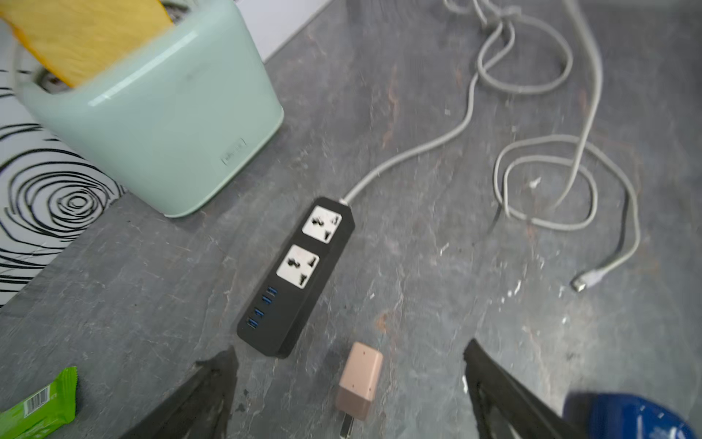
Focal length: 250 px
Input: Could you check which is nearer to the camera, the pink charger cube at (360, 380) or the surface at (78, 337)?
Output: pink charger cube at (360, 380)
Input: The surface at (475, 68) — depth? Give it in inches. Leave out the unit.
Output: 15.6
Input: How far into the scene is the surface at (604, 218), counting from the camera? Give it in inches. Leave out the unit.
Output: 10.0
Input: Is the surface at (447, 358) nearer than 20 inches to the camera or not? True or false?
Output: True.
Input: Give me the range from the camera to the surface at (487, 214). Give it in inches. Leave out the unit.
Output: 10.9
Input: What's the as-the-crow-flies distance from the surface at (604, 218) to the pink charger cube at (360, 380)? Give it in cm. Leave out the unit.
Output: 29.0
